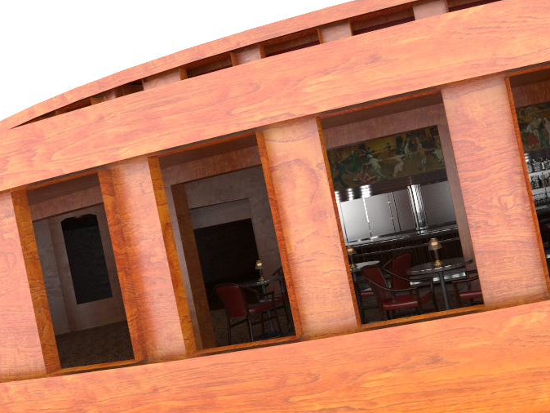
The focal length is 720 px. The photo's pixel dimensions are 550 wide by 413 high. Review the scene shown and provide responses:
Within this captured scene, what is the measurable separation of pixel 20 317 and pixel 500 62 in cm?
419

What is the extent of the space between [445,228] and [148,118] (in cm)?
942

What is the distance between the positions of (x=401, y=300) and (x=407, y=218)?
33.3 feet

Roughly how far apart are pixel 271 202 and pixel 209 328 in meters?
3.77

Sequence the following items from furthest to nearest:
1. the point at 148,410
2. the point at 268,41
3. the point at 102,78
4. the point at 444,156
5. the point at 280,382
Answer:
1. the point at 102,78
2. the point at 268,41
3. the point at 444,156
4. the point at 148,410
5. the point at 280,382

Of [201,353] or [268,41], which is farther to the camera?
[268,41]

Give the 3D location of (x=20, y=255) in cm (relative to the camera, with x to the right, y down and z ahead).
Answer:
(-204, 40, 593)

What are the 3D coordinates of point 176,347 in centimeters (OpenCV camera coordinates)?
(-72, 104, 538)

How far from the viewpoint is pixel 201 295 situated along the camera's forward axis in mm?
8334

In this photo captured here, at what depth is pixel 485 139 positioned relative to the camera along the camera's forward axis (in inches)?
185

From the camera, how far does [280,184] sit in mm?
5048

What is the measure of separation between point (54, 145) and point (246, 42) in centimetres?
301

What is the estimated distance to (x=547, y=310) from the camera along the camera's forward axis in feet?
14.6

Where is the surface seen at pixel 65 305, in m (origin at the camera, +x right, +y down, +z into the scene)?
(-4.32, 2.05, 15.23)

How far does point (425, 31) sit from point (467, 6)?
139 inches

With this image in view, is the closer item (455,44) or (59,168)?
(455,44)

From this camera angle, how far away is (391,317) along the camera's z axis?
8730 mm

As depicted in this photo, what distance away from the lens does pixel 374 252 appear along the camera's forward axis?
14.3m

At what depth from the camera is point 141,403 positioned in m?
5.27

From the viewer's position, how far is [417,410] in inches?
182

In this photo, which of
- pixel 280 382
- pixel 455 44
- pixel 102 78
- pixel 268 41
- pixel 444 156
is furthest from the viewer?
pixel 102 78

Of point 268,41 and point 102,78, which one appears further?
point 102,78

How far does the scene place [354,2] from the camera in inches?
292
